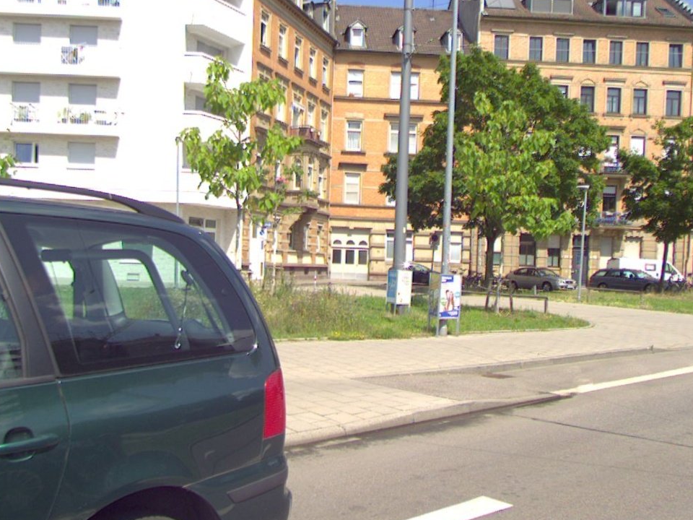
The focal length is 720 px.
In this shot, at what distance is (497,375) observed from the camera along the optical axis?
11.0m

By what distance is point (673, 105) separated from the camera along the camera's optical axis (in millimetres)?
57164

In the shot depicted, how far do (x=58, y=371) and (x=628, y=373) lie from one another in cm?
1008

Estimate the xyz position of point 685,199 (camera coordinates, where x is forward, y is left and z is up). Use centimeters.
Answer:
(3630, -1625, 275)

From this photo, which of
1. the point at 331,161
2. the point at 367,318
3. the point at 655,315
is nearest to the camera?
the point at 367,318

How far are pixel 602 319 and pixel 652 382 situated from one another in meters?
11.5

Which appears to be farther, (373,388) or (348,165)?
(348,165)

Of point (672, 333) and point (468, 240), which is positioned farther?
point (468, 240)

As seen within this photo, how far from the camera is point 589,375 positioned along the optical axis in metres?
11.4

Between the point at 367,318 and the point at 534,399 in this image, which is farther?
the point at 367,318

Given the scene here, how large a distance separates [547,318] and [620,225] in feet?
118

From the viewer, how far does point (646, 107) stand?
179 feet

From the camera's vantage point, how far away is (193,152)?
48.0ft

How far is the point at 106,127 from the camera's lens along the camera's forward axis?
33.7 meters

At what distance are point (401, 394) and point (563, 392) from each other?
104 inches

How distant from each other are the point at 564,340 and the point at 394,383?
24.2ft

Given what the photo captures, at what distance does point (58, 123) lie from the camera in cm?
3350

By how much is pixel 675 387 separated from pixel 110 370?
348 inches

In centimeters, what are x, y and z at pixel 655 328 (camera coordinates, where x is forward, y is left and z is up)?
(1948, -801, -175)

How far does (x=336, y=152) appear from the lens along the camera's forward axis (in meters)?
51.0

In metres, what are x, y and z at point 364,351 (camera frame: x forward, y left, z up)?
(11.74, -0.29, -1.44)

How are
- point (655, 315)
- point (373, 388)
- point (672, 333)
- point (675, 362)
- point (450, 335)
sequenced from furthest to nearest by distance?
point (655, 315)
point (672, 333)
point (450, 335)
point (675, 362)
point (373, 388)

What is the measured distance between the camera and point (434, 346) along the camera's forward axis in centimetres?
1303
